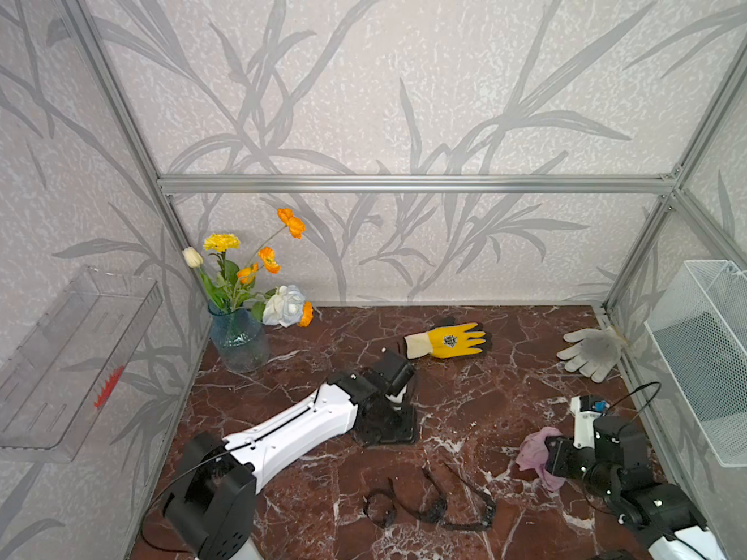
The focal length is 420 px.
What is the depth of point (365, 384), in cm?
62.0
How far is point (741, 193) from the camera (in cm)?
81.7
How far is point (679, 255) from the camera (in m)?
0.991
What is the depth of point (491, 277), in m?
1.213
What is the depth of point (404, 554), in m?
0.807
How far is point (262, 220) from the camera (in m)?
1.061
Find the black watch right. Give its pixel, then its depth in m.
(489, 519), 0.805 m
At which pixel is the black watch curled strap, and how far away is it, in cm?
(378, 507), 86.2 cm
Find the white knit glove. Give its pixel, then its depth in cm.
(596, 350), 112.0 cm
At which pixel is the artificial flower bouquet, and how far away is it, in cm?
(283, 305), 83.2 cm
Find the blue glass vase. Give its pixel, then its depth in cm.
(243, 349), 102.4 cm
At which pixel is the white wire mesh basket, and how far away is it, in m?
(705, 337), 0.989 m
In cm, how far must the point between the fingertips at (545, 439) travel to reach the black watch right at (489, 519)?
18.9
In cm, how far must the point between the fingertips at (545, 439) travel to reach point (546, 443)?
1.4
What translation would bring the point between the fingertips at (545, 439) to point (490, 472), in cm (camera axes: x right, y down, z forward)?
-8.1, 9.7, 10.8
